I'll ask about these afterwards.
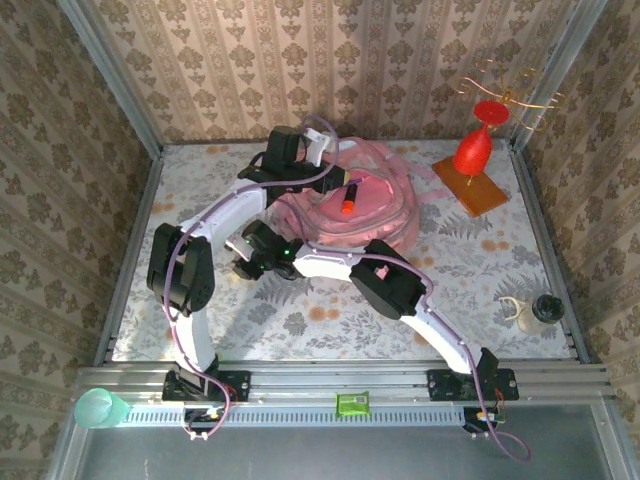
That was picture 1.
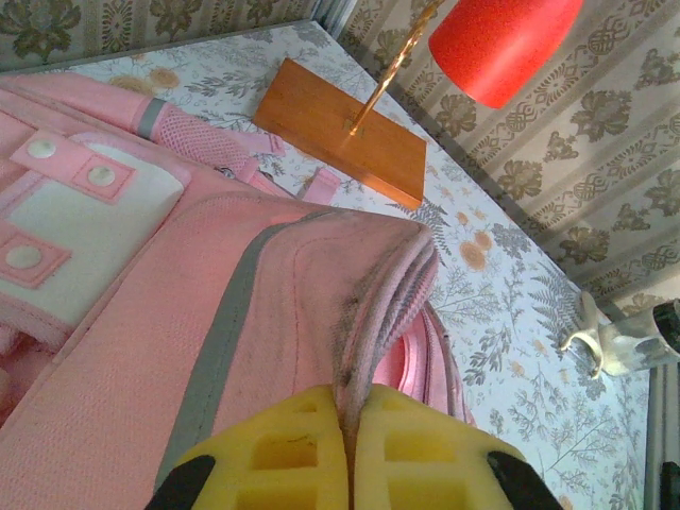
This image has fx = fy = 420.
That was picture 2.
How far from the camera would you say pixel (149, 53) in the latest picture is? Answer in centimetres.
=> 41.6 centimetres
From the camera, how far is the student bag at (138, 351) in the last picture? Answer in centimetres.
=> 18.4 centimetres
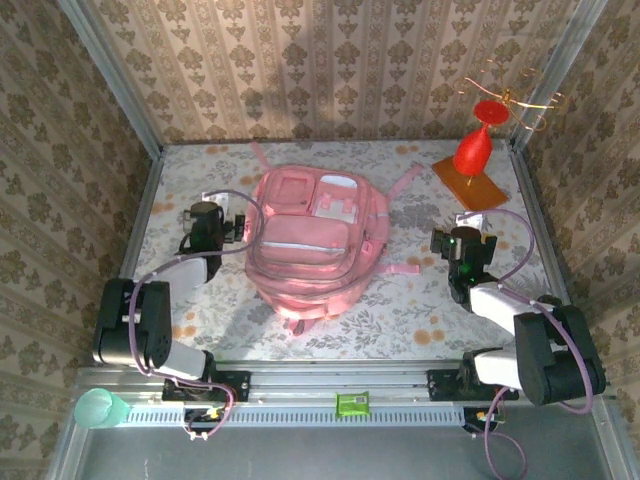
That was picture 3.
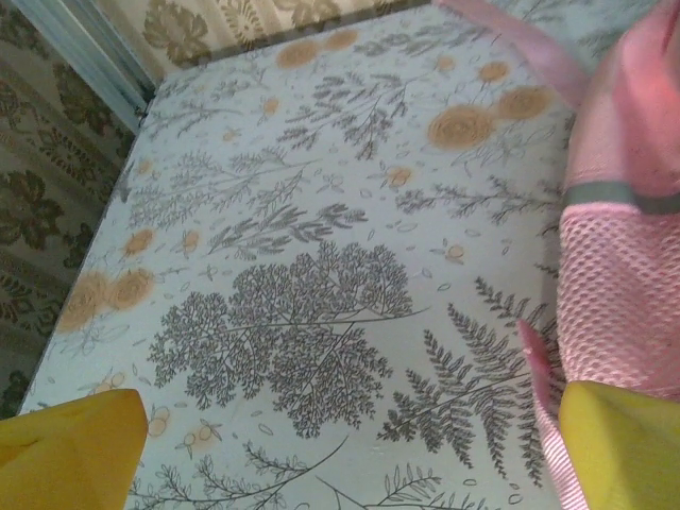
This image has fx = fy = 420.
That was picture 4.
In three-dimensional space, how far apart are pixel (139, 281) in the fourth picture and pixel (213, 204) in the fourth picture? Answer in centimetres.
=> 7.2 centimetres
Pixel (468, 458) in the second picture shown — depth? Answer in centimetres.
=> 6.1 centimetres
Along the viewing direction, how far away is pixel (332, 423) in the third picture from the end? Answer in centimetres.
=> 7.3 centimetres
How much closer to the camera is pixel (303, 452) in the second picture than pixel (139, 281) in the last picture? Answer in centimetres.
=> 20.8 centimetres
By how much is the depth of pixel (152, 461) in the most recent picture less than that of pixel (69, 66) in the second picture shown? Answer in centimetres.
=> 15.8 centimetres
